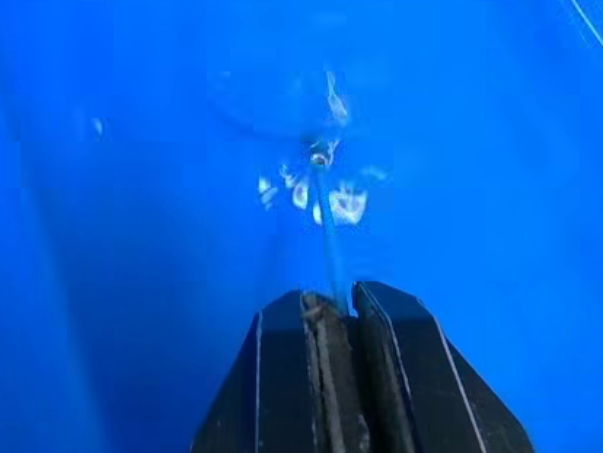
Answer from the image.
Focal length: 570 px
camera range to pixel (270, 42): 16 cm
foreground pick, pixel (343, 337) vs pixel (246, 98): pixel (343, 337)
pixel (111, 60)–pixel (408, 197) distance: 8 cm
